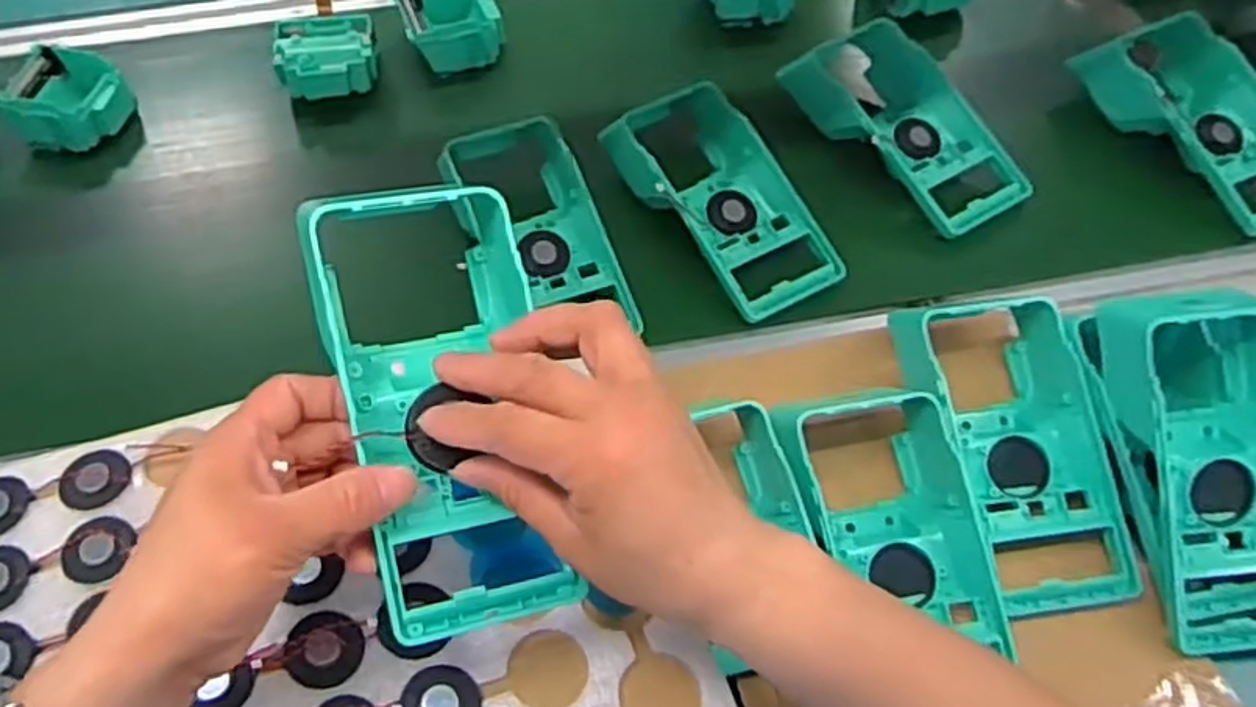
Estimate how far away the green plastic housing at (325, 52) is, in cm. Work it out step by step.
Endpoints: (272, 57), (378, 57)
Real span: about 8.2 cm
Span in the image = 378 - 272 = 106 px
Focal length: about 910 px
Depth = focal length * real span / span in the image = 910 * 8.2 / 106 = 70.4 cm
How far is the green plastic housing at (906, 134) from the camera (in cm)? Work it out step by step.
Endpoints: (828, 41), (979, 226)
Real span: about 17.2 cm
Span in the image = sqrt((979 - 828)^2 + (226 - 41)^2) = 239 px
Depth = focal length * real span / span in the image = 910 * 17.2 / 239 = 65.5 cm
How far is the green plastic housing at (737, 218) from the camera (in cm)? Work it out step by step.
Endpoints: (651, 101), (792, 307)
Real span: about 16.9 cm
Span in the image = sqrt((792 - 651)^2 + (307 - 101)^2) = 250 px
Depth = focal length * real span / span in the image = 910 * 16.9 / 250 = 61.5 cm
